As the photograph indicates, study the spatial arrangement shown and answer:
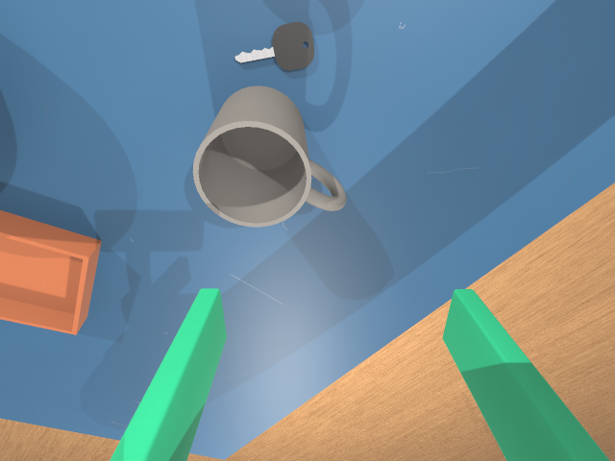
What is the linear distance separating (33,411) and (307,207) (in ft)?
1.749

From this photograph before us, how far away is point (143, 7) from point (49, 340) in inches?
15.11

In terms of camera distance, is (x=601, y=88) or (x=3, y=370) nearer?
(x=601, y=88)

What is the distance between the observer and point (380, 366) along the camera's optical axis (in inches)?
68.74

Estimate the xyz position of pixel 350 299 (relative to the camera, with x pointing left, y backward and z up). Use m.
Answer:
(-0.049, -0.365, -0.079)

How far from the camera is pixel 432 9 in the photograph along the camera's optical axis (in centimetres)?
20.4

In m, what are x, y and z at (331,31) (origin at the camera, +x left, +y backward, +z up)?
(-0.015, -0.208, 0.131)

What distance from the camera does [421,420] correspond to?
7.188 feet

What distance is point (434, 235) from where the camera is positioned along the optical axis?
31.6cm

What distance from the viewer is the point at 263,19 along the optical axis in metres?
0.202

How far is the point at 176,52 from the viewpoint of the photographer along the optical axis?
0.209 meters

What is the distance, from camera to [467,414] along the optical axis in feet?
7.156

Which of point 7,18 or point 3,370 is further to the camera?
point 3,370

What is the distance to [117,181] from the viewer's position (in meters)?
0.261

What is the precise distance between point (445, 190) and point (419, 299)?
0.478 feet

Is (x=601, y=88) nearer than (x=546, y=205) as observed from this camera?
Yes

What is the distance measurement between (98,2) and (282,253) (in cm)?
22.8
